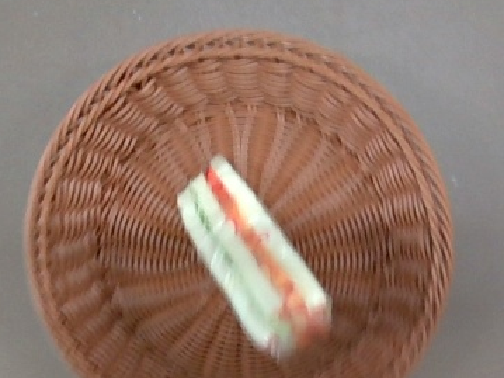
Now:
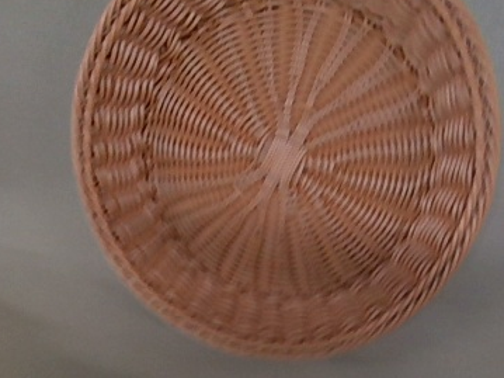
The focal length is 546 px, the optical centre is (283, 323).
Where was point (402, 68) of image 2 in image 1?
[341, 154]
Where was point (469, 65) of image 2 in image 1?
[407, 148]
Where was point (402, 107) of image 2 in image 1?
[348, 190]
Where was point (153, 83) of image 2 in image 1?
[100, 208]
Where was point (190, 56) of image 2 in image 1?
[132, 177]
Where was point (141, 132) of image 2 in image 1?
[96, 257]
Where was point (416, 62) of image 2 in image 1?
[354, 148]
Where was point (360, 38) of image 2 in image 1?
[296, 134]
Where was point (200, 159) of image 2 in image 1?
[161, 271]
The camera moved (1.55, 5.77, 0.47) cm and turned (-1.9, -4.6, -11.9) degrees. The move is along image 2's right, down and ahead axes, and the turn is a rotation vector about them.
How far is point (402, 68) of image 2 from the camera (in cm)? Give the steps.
In image 1: (341, 154)
Lens distortion: small
Without the rotation = (341, 154) rotated by (1.9, 4.6, 11.9) degrees = (423, 152)
Shift in y = 152 - 68 = 84 px
Pixels from centre = 152 - 323 = -171 px
Depth = (focal length * move down - pixels from centre * move ahead) / shift = (546 * 5.77 - (-171) * 0.47) / 84 = (3150.42 - (-80.37)) / 84 = 3230.79 / 84 = 38.5 cm
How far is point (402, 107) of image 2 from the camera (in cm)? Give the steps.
In image 1: (348, 190)
Lens distortion: small
Without the rotation = (348, 190) rotated by (1.9, 4.6, 11.9) degrees = (422, 190)
Shift in y = 190 - 107 = 83 px
Pixels from centre = 190 - 323 = -133 px
Depth = (focal length * move down - pixels from centre * move ahead) / shift = (546 * 5.77 - (-133) * 0.47) / 83 = (3150.42 - (-62.51)) / 83 = 3212.93 / 83 = 38.7 cm
